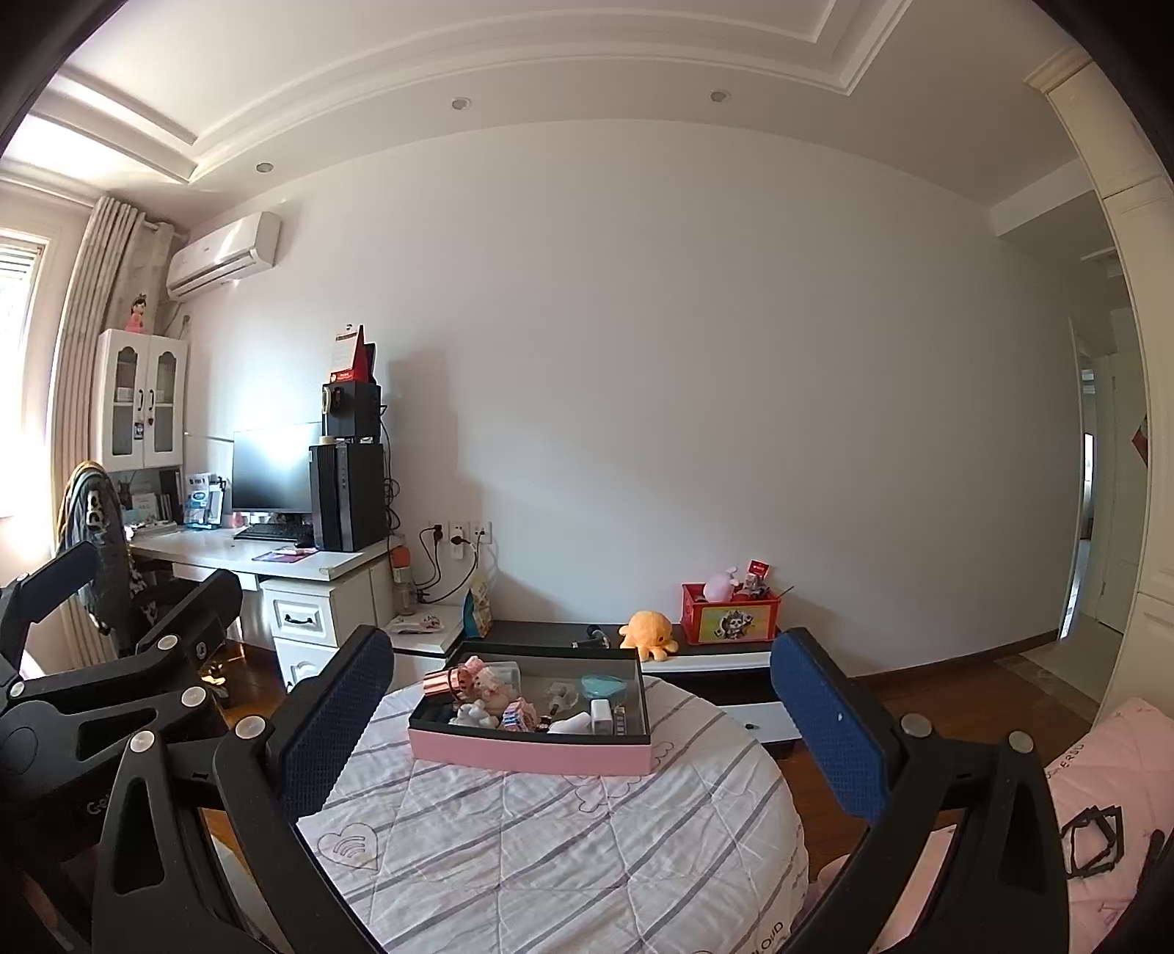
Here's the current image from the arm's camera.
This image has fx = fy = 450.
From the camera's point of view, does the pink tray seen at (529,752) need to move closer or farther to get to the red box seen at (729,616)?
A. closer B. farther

B.

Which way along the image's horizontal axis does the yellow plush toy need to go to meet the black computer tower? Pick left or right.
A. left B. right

A.

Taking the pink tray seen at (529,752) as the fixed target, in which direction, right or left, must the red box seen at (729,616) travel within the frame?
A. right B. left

B.

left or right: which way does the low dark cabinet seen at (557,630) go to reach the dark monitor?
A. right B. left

B.

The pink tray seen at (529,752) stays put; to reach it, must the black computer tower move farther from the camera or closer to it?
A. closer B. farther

A.

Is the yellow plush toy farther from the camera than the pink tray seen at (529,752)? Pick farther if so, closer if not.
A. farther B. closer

A.

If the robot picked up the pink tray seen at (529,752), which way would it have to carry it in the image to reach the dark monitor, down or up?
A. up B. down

A.

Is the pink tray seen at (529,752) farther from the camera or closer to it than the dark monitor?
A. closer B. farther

A.

